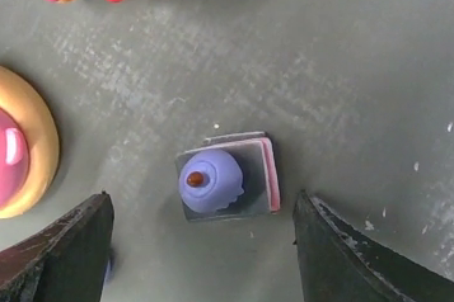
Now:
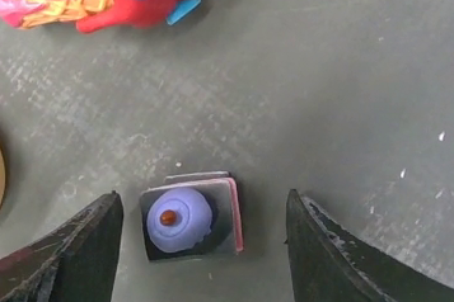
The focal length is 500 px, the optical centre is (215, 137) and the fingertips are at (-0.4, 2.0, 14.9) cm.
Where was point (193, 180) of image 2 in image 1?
[229, 141]
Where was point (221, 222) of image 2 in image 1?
[253, 182]
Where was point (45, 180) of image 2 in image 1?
[94, 146]
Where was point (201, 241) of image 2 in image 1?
[235, 201]
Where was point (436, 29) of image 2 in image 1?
out of view
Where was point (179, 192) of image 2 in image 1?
[208, 154]
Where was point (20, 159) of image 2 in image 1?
[71, 126]
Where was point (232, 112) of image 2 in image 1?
[267, 71]
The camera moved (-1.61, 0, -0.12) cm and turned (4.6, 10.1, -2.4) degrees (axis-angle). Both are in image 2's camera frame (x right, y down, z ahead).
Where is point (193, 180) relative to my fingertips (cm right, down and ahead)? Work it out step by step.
Match in image 1: (229, 141)
Lens distortion: small
With the camera's turn undone = (229, 141) rotated by (-4.6, -10.1, 2.4) degrees = (139, 180)
Shift in x = 139 - 193 = -54 px
Pixels from centre = 139 - 215 = -76 px
Depth = (focal length * move right - pixels from centre * move ahead) / shift = (500 * (-1.61) - (-76) * (-0.12)) / (-54) = (-805 - 9.12) / (-54) = -814.12 / (-54) = 15.1 cm
Right of the camera = (x - centre x) * depth / focal length = (193 - 215) * 15.1 / 500 = -0.7 cm
Down from the camera = (y - centre y) * depth / focal length = (180 - 137) * 15.1 / 500 = 1.3 cm
Offset = (right, down, depth) - fingertips = (-0.7, 1.3, 15.1) - (-0.4, 2.0, 14.9) = (-0.3, -0.7, 0.2) cm
Between the fingers? maybe
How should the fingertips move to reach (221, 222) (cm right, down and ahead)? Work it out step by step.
Match in image 1: (253, 182)
Lens distortion: small
With the camera's turn undone = (253, 182) rotated by (-4.6, -10.1, 2.4) degrees = (162, 223)
Shift in x = 162 - 221 = -59 px
Pixels from centre = 162 - 215 = -53 px
Depth = (focal length * move right - pixels from centre * move ahead) / shift = (500 * (-1.61) - (-53) * (-0.12)) / (-59) = (-805 - 6.36) / (-59) = -811.36 / (-59) = 13.8 cm
Right of the camera = (x - centre x) * depth / focal length = (221 - 215) * 13.8 / 500 = 0.2 cm
Down from the camera = (y - centre y) * depth / focal length = (222 - 137) * 13.8 / 500 = 2.3 cm
Offset = (right, down, depth) - fingertips = (0.2, 2.3, 13.8) - (-0.4, 2.0, 14.9) = (0.6, 0.3, -1.1) cm
Between the fingers? yes
